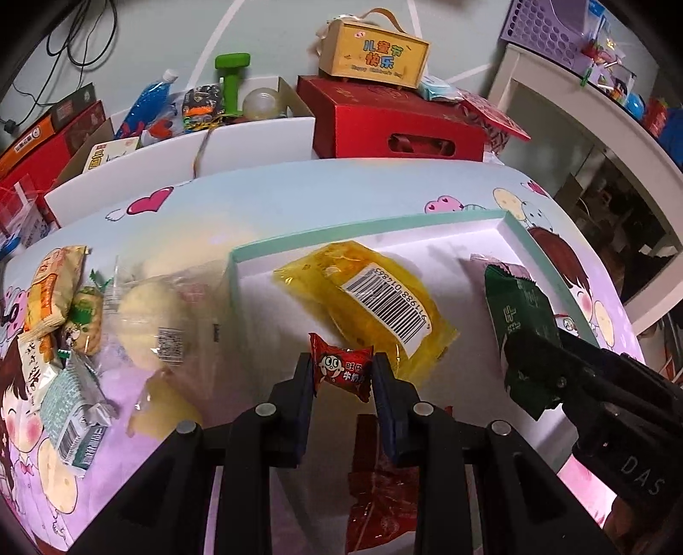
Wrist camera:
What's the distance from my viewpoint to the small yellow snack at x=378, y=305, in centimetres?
Depth: 12.9 cm.
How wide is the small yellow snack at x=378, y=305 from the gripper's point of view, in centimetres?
It's about 5.1 cm across.
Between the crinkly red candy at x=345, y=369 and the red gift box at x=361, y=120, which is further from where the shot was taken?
The red gift box is the more distant one.
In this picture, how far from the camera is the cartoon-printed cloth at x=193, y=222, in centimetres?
I'd estimate 20.5 cm.
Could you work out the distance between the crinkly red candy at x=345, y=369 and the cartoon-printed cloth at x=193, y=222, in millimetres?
Roughly 191 mm.
